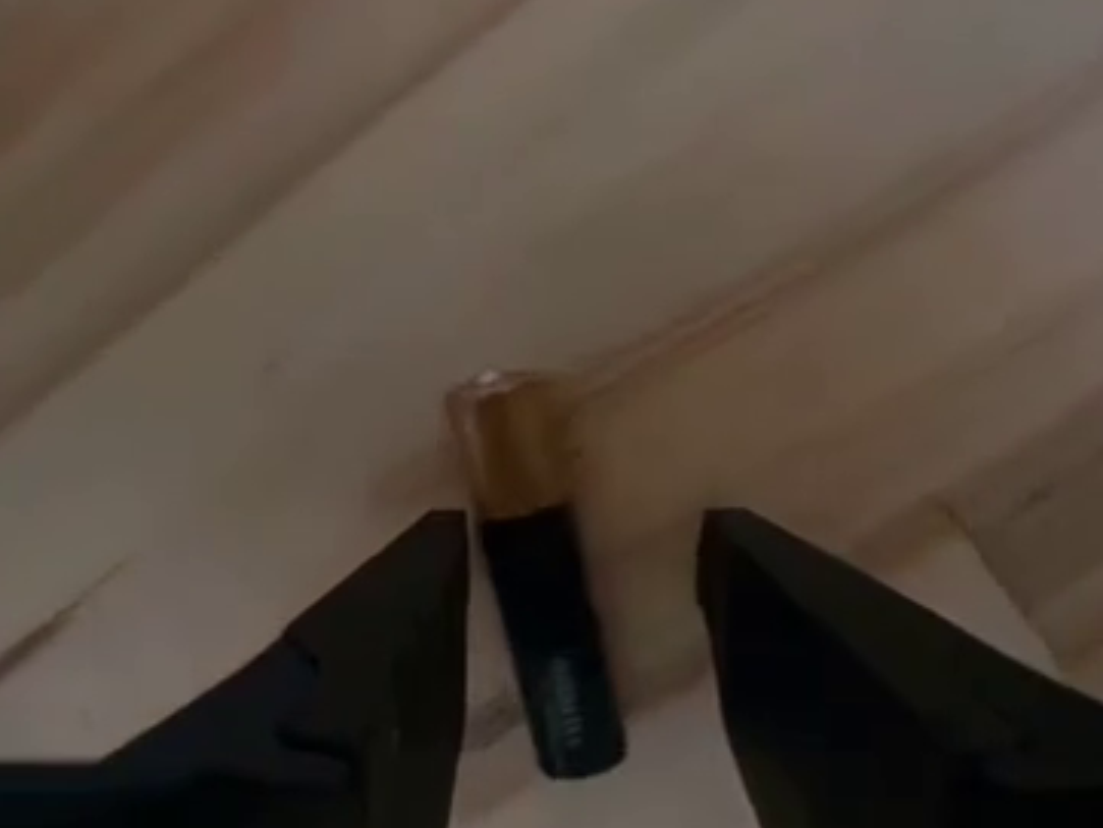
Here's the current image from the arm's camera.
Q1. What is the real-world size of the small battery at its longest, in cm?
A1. 4.4 cm

